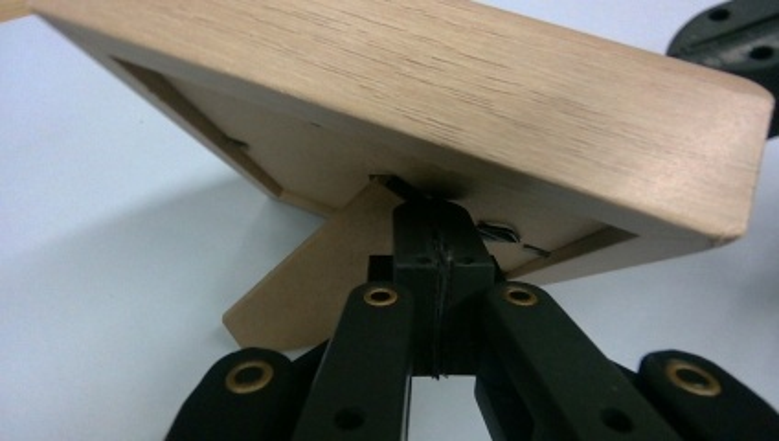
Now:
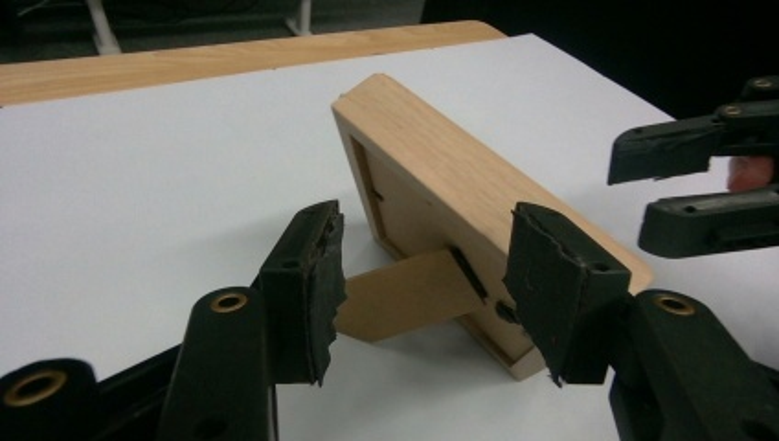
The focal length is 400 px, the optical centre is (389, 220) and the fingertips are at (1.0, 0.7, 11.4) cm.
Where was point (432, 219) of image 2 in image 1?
[334, 146]
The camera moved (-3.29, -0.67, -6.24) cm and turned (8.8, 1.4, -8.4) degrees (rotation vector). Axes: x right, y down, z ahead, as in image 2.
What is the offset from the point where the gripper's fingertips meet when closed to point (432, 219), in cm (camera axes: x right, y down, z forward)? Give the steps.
In image 1: (334, 146)
Lens distortion: small
Corrected for the turn = (334, 146) rotated by (-8.8, -1.4, 8.4) degrees = (332, 200)
Shift in x = 332 - 432 = -100 px
Pixels from centre = 332 - 389 = -57 px
Depth = (focal length × move right - pixels from centre × move ahead) / shift = (400 × (-3.29) - (-57) × (-6.24)) / (-100) = (-1316 - 355.68) / (-100) = -1671.68 / (-100) = 16.7 cm
Right of the camera = (x - centre x) × depth / focal length = (432 - 389) × 16.7 / 400 = 1.8 cm
Down from the camera = (y - centre y) × depth / focal length = (219 - 220) × 16.7 / 400 = 0.0 cm
From the fingertips = (right, down, depth) - fingertips = (1.8, 0.0, 16.7) - (1.0, 0.7, 11.4) = (0.8, -0.7, 5.3) cm
If I closed now, would that point be between the fingertips? no
